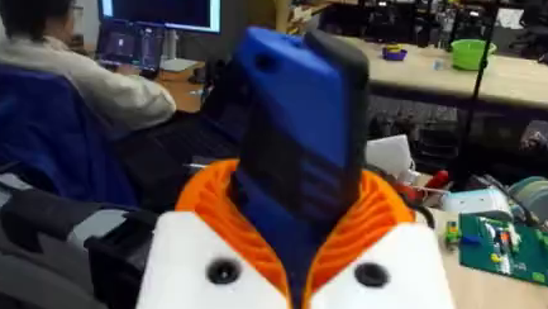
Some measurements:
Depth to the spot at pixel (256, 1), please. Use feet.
7.2 ft

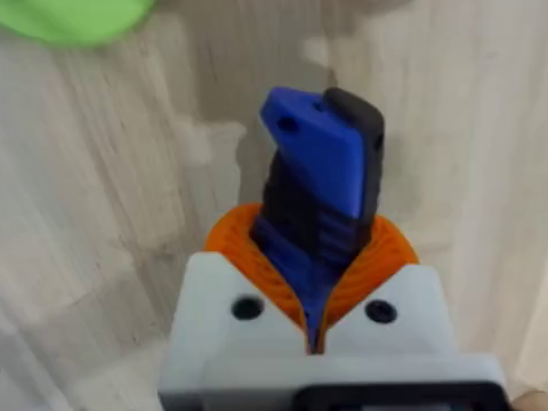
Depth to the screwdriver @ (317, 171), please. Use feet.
0.5 ft

